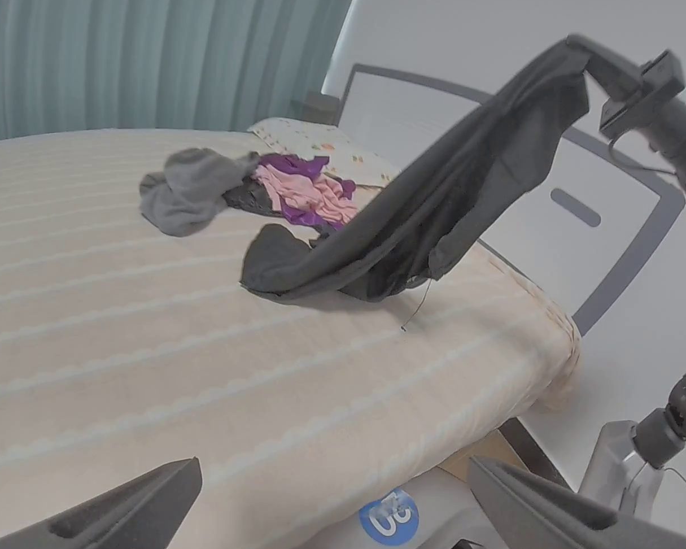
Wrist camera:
- the spot at pixel (x=333, y=204) or the spot at pixel (x=324, y=314) nearer to camera
- The spot at pixel (x=324, y=314) is closer to the camera.
- Which of these is closer to the viewer: the spot at pixel (x=245, y=349) or the spot at pixel (x=118, y=214)?
- It's the spot at pixel (x=245, y=349).
- Report the depth value at the spot at pixel (x=414, y=266). [centimeters]
- 37.9 centimetres or so.
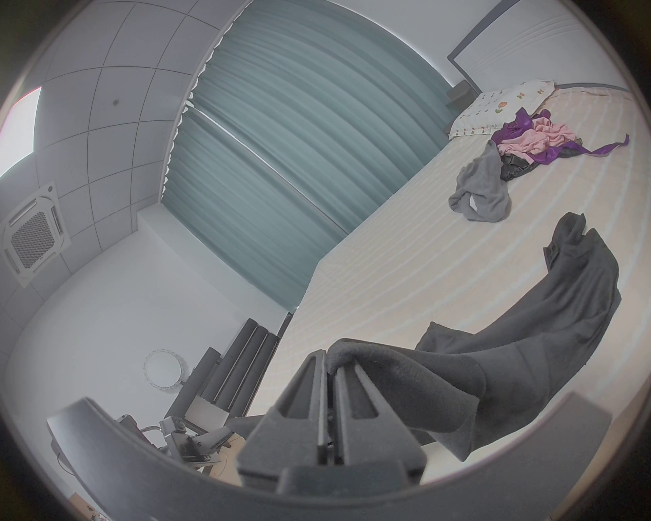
- the spot at pixel (x=364, y=321) or the spot at pixel (x=194, y=278) nearer to camera
- The spot at pixel (x=364, y=321) is closer to the camera.
- Report the depth value at the spot at pixel (x=338, y=231). [centimeters]
- 183.8 centimetres or so.
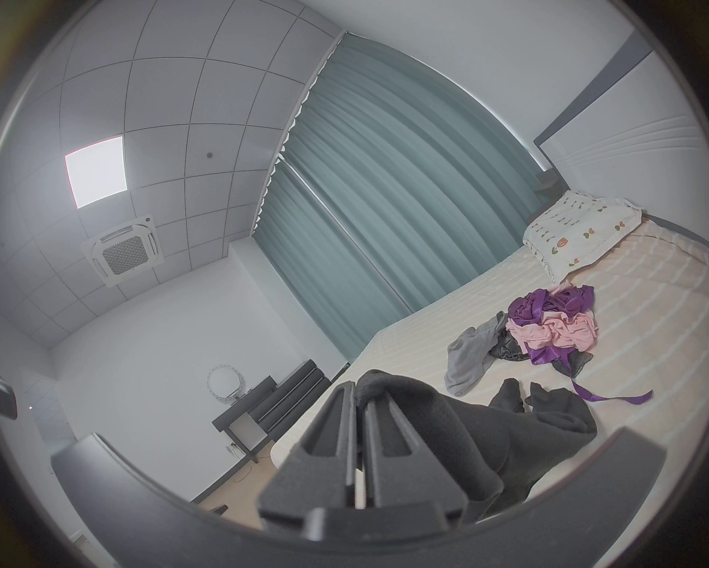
- the spot at pixel (x=422, y=212) or the spot at pixel (x=448, y=171) nearer to camera
- The spot at pixel (x=448, y=171) is closer to the camera.
- Report the depth value at the spot at pixel (x=516, y=179). [centimeters]
- 102.7 centimetres or so.
